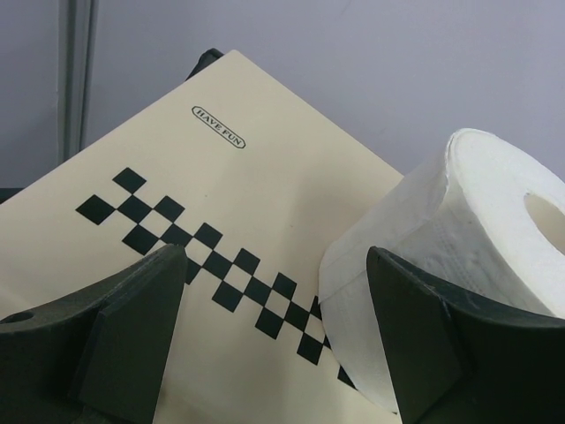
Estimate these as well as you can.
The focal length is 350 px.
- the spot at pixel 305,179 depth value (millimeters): 244
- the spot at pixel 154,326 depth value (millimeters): 113
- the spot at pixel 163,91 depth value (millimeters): 471
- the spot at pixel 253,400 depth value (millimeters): 144
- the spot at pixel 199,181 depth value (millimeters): 198
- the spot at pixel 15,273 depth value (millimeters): 128
